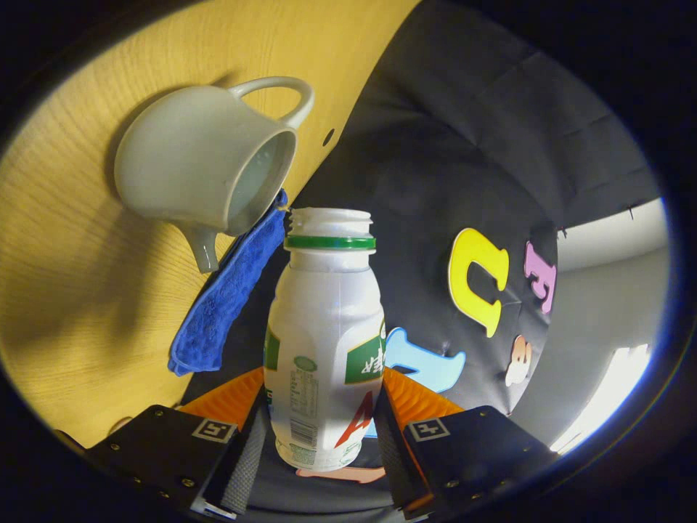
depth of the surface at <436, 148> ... 580 mm.
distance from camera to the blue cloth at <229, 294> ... 301 mm.
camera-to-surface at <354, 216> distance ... 87 mm.
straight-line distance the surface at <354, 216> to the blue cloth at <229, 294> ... 286 mm.
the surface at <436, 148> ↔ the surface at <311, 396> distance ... 723 mm.
